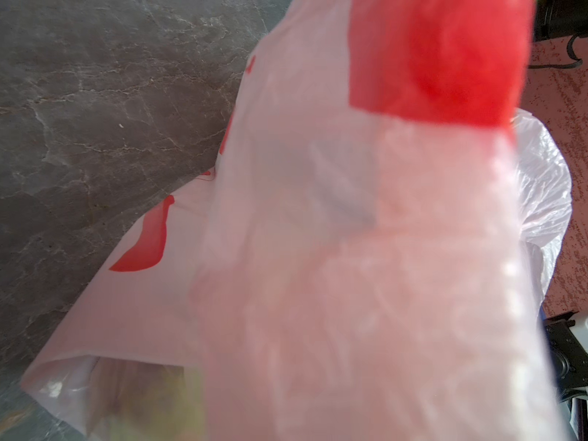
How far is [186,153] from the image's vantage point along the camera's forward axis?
0.242m

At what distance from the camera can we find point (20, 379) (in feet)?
0.529

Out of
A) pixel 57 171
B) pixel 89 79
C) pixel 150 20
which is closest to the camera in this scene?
pixel 57 171

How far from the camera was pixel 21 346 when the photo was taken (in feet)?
0.544

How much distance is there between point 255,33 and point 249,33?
1.0 centimetres

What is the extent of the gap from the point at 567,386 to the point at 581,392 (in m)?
0.010

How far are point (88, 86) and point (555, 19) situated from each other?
0.520 m

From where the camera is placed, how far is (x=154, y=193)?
0.724 feet

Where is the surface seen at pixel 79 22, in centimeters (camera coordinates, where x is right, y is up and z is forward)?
(-18.1, 15.7, 22.3)

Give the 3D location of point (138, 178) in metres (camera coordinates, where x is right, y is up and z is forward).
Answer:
(-0.129, 0.033, 0.218)

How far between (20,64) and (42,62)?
13 mm

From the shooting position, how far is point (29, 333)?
16.8cm

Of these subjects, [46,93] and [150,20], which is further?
[150,20]

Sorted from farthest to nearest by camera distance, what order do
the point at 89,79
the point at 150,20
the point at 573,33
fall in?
the point at 573,33 → the point at 150,20 → the point at 89,79

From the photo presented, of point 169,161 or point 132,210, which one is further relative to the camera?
point 169,161

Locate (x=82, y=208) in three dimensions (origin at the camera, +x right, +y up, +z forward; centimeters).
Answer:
(-15.6, 0.9, 19.5)

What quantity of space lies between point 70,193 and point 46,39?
11.9 centimetres

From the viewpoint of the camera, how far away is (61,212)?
0.620 feet

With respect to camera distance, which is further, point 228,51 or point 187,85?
point 228,51

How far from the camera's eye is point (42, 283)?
176 millimetres

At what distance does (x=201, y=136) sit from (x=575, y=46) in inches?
25.49

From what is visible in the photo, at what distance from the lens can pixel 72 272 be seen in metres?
0.185

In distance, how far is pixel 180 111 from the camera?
248mm
